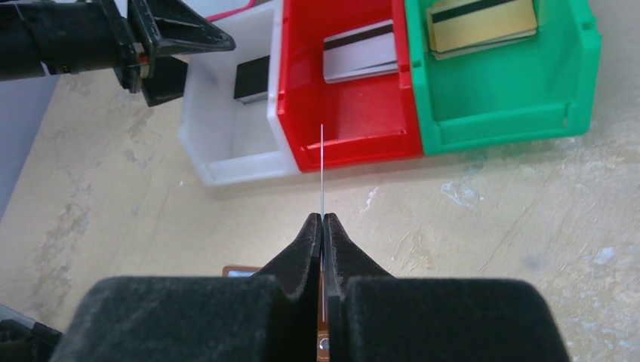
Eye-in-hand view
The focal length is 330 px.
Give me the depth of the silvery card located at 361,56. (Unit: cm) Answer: 35.1 centimetres
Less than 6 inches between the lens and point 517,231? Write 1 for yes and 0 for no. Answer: 0
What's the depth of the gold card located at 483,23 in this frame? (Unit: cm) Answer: 31.0 centimetres
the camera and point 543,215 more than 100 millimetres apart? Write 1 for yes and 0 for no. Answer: 1
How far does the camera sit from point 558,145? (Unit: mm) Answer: 274 millimetres
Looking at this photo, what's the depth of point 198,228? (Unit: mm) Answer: 400 millimetres
